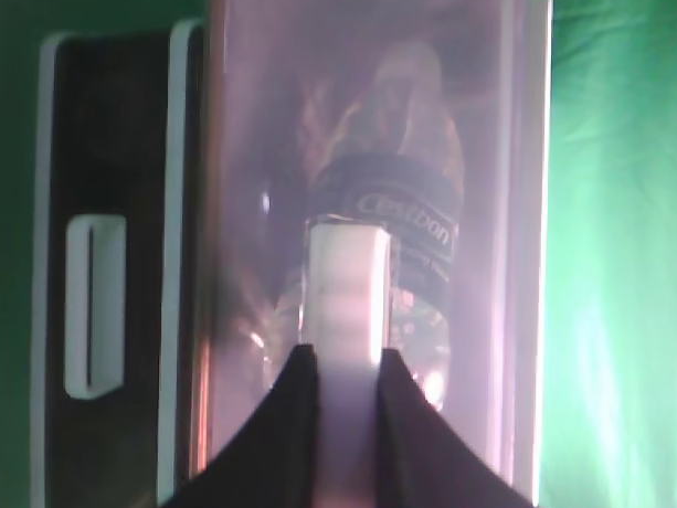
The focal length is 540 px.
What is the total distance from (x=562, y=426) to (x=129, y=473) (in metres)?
0.342

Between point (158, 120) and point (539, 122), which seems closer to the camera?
point (539, 122)

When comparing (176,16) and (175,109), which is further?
(176,16)

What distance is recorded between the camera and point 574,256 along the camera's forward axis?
45.5cm

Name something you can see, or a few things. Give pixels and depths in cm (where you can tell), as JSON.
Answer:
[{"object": "water bottle", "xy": [420, 222]}, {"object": "drawer", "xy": [510, 205], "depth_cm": 26.0}]

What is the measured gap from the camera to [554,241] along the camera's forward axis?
457 millimetres

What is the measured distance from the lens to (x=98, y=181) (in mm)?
344

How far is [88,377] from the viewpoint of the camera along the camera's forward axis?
1.018ft

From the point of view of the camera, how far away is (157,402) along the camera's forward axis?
0.333 metres

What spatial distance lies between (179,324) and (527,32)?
24.5cm

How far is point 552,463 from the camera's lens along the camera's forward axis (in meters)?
0.476

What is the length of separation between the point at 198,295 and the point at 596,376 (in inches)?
13.27

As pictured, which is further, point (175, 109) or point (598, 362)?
point (598, 362)

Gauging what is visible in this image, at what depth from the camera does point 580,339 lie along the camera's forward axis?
45.9cm

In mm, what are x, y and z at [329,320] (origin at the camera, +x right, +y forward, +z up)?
(-2, 106, -13)

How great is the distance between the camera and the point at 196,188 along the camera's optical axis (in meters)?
0.324

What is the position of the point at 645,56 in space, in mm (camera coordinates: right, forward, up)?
(258, 448, 166)

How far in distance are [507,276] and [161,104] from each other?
228mm
